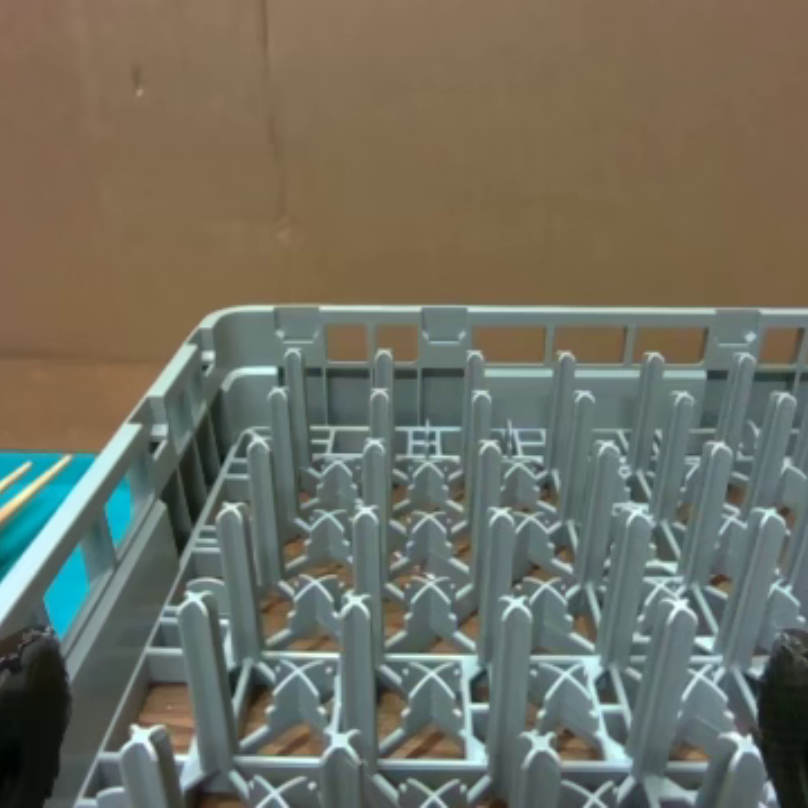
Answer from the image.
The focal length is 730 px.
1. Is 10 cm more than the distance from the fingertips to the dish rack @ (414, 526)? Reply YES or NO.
NO
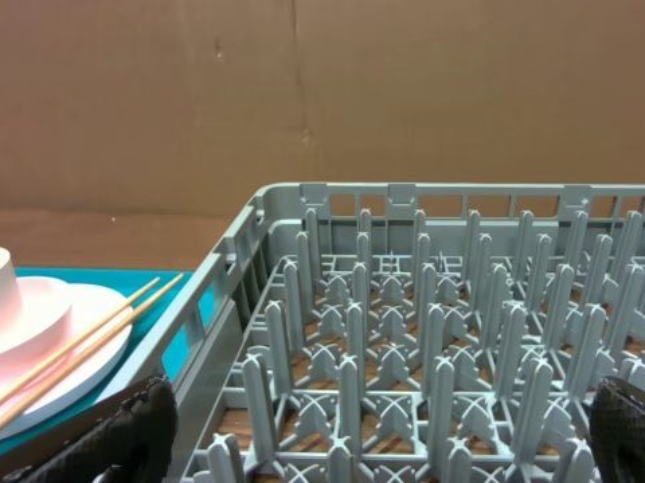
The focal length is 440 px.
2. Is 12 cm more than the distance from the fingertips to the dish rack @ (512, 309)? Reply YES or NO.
NO
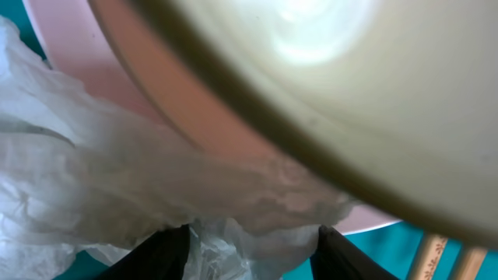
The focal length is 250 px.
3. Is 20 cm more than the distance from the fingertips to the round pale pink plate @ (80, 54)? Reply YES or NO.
YES
